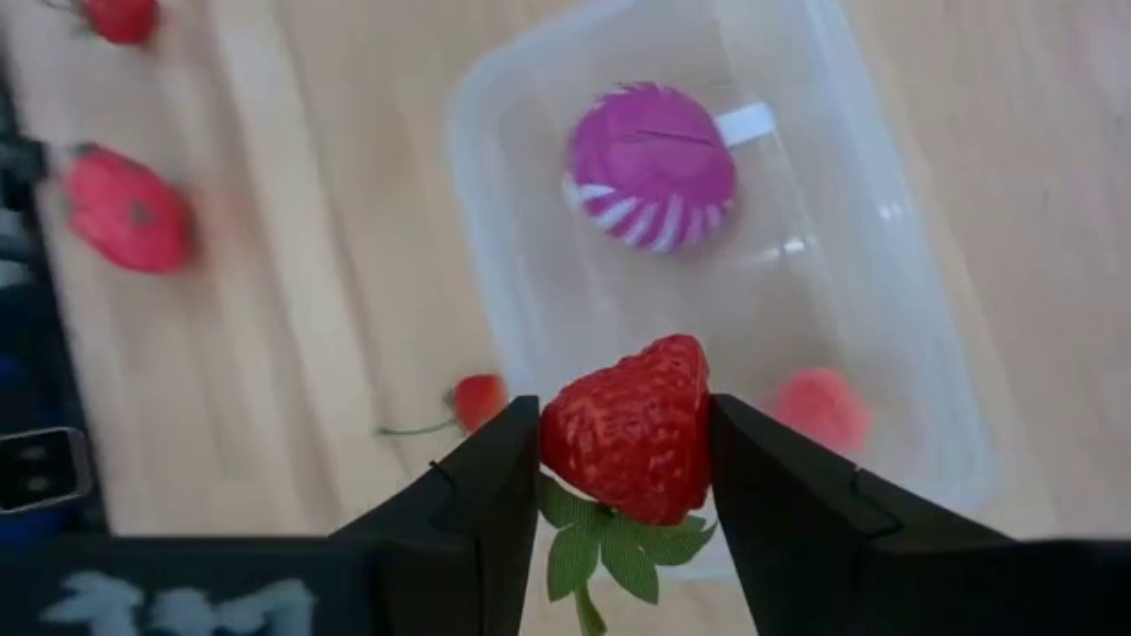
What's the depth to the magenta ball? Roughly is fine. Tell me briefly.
Around 7 inches.
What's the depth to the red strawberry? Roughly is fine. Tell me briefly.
Around 4 inches.
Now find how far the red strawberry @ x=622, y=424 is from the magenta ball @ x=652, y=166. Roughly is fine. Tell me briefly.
Around 4 inches.
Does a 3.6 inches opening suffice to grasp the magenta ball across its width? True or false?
true
